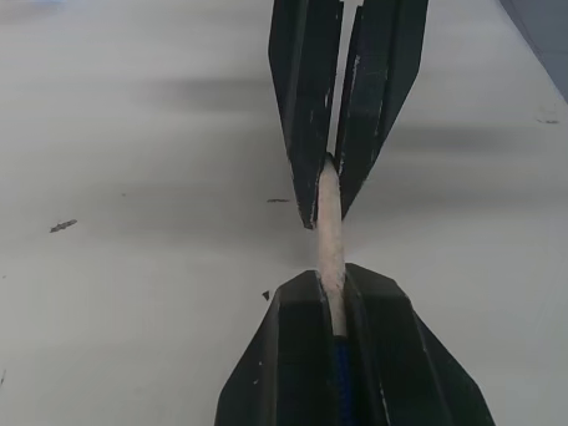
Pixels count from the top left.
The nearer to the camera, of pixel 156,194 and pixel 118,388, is pixel 118,388.
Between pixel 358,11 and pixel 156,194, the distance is 8 cm.
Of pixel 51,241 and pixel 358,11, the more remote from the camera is pixel 51,241.
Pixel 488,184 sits 15 cm from the camera.
